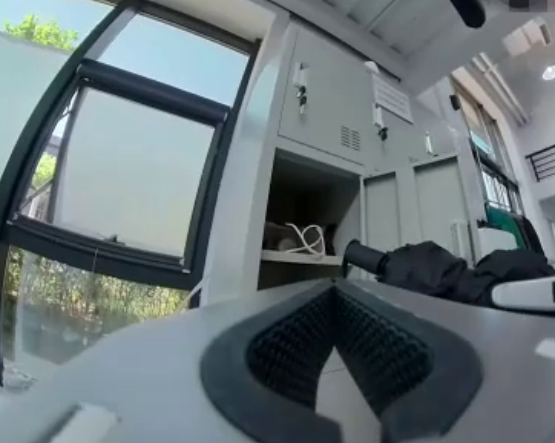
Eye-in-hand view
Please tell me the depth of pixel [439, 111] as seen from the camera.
roughly 180 cm
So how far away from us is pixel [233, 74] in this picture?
roughly 133 cm
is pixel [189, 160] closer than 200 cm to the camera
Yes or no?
yes
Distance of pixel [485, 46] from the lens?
roughly 96 cm
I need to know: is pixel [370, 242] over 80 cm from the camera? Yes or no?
no
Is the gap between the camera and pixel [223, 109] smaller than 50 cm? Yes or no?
no
